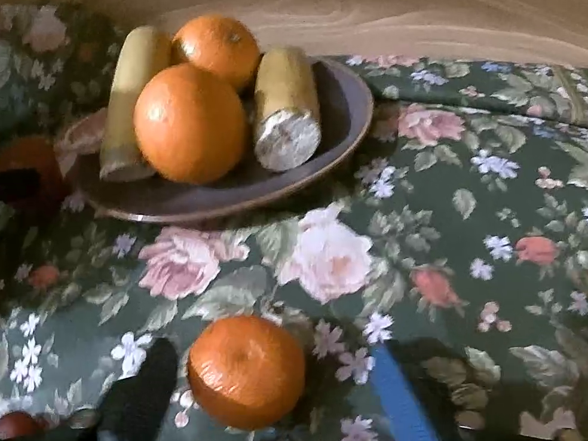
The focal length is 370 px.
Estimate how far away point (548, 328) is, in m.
0.12
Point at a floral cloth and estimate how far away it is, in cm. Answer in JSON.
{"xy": [545, 290], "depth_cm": 12.8}
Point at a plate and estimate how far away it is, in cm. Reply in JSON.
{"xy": [159, 201], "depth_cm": 18.7}
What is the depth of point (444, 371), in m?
0.11
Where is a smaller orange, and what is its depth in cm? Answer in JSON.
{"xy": [219, 45], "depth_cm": 21.2}
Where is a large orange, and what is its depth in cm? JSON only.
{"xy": [246, 366], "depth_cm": 9.8}
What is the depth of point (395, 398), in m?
0.09
